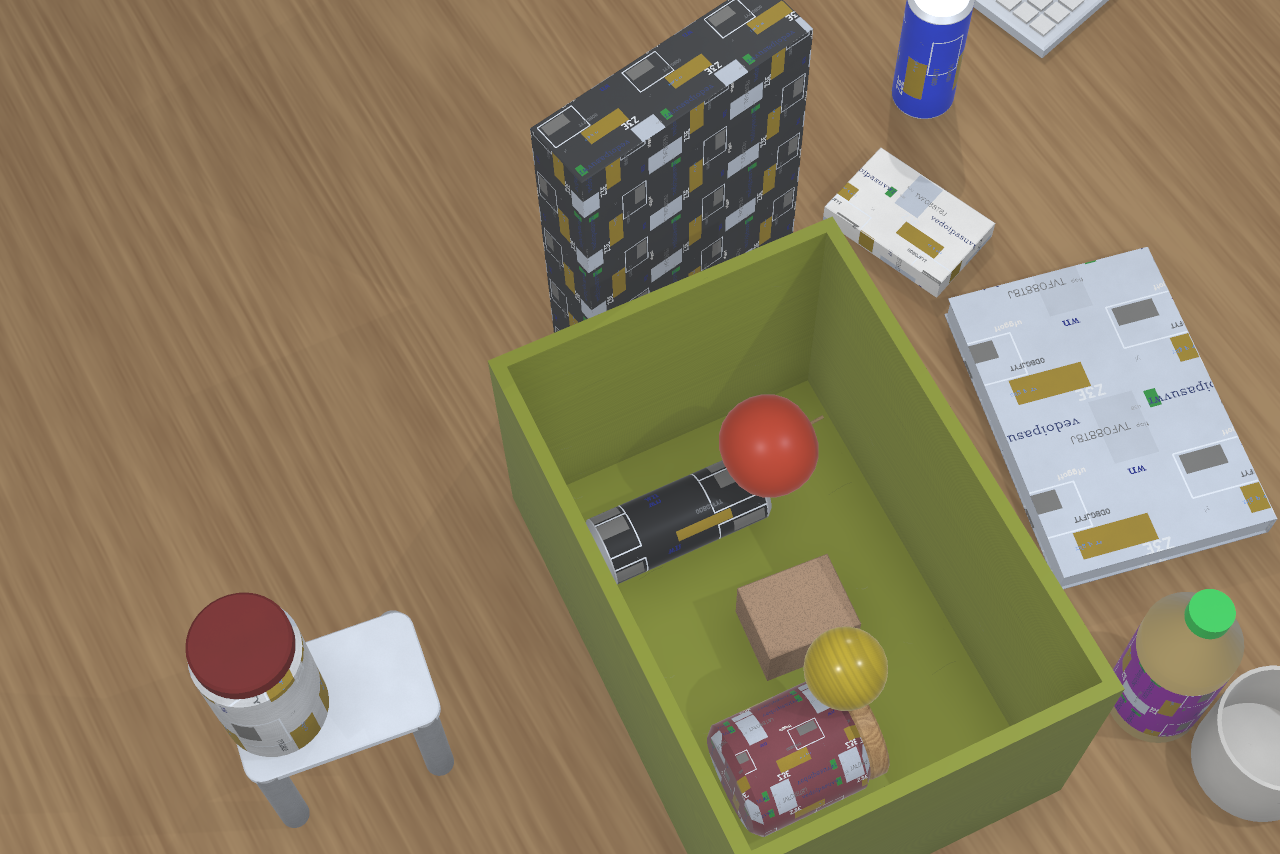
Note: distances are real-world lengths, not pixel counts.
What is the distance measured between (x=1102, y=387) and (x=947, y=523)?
0.230 m

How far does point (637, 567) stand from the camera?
4.642 ft

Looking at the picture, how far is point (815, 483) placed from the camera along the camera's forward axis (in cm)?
148.0

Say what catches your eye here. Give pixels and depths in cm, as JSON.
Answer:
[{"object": "ball", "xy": [845, 668], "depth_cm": 127.4}, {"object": "jar", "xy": [257, 674], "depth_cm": 116.7}]

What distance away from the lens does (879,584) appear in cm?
144.2

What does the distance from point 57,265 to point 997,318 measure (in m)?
0.765

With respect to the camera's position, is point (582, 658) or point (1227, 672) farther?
point (582, 658)

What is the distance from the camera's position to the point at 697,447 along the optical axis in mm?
1496

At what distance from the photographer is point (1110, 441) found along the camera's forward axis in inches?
57.74

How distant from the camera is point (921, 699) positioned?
4.597 ft

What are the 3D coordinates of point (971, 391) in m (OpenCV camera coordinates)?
(0.261, -0.028, 1.517)

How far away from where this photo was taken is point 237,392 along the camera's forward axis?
1528mm

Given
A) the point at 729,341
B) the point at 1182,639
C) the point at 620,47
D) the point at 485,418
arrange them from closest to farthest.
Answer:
the point at 1182,639
the point at 729,341
the point at 485,418
the point at 620,47

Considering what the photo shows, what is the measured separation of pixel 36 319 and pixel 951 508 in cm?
75.7

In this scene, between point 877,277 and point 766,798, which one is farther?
point 877,277

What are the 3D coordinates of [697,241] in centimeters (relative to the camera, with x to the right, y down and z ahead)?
(4.3, -13.9, 144.8)

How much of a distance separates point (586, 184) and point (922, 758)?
18.75 inches

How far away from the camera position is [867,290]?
1305mm
